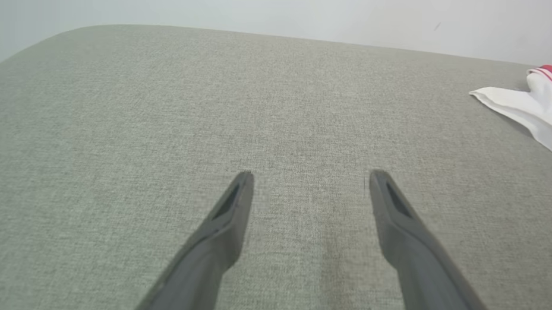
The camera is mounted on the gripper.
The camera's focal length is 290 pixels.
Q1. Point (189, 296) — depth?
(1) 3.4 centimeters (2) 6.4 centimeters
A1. (2)

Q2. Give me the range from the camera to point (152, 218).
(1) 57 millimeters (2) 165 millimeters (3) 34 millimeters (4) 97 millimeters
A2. (2)

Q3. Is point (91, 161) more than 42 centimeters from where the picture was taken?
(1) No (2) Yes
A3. (1)

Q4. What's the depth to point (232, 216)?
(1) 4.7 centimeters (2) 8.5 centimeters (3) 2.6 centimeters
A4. (2)

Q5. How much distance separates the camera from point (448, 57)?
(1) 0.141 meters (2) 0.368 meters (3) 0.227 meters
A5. (2)

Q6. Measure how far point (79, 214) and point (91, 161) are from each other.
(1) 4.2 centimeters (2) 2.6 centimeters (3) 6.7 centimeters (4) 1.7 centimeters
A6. (1)

